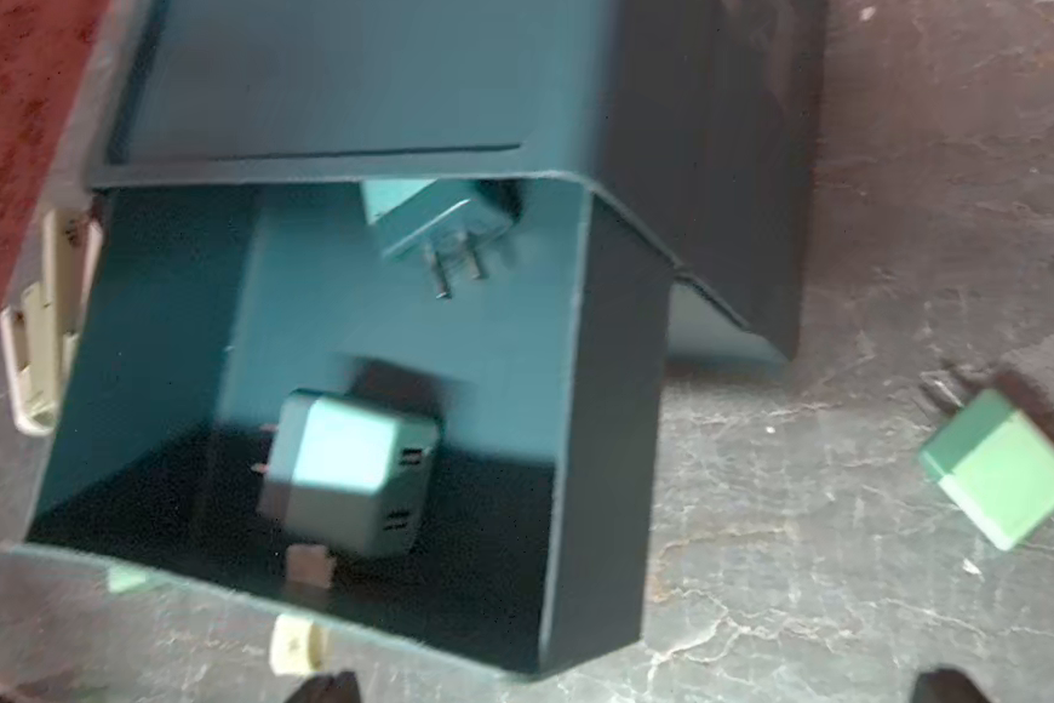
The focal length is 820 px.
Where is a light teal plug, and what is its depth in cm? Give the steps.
Position in the image: (994, 463)
Opposite edges: (957, 504), (1038, 429)
Size in the image = √((1038 − 957)² + (504 − 429)²) = 110 px
Actual size ≈ 4.0 cm
Depth = focal length × actual size ÷ size in the image = 820 × 4.0 ÷ 110 = 29.8 cm
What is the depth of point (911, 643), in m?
0.328
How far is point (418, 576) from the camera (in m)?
0.251
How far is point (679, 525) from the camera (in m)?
0.380
